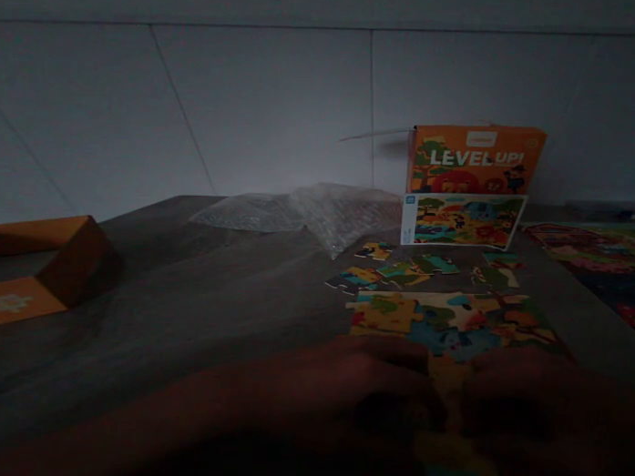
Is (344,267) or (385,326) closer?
(385,326)

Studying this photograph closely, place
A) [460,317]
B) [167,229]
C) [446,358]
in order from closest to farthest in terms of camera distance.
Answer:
[446,358]
[460,317]
[167,229]

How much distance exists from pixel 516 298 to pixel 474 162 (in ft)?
0.915

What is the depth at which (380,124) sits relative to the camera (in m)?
0.602

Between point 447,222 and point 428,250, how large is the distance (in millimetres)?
67

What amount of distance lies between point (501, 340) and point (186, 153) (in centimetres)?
80.8

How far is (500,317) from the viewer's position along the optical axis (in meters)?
0.254

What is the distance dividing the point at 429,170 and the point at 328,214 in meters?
0.187

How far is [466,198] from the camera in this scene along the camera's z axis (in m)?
0.372

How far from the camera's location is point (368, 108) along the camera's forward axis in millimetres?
587

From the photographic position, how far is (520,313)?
253 millimetres

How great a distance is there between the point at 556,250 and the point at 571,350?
25.6 centimetres

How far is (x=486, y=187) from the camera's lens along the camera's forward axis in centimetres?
41.3

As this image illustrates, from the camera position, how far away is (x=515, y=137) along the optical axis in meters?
0.362

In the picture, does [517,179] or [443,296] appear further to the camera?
[517,179]

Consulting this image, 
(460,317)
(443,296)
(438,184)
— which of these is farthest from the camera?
(438,184)

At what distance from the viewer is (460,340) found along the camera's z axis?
24.1 centimetres

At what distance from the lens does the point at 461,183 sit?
0.422m

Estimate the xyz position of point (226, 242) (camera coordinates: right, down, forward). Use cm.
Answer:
(-14.7, 1.1, 54.5)

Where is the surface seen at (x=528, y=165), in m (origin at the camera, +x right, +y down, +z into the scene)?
(0.326, -0.154, 0.376)

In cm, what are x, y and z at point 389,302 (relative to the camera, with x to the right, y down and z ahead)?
(8.1, 9.6, 30.9)

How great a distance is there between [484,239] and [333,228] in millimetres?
247

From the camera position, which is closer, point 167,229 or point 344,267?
point 344,267
